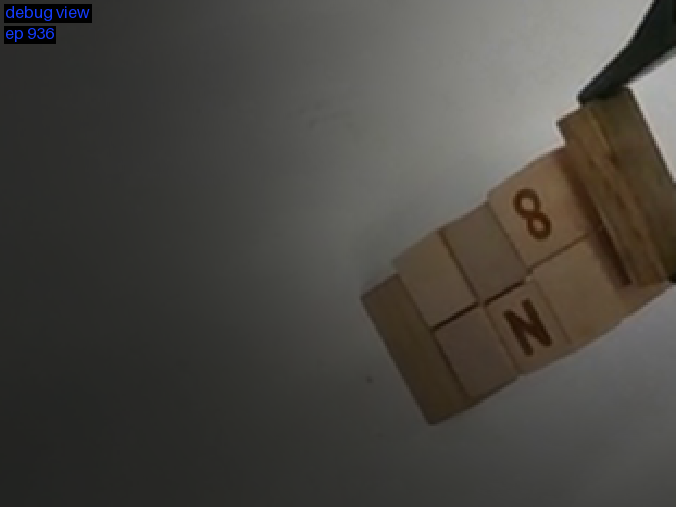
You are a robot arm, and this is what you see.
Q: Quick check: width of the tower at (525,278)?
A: about 0.061 metres
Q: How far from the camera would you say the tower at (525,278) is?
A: about 0.400 metres
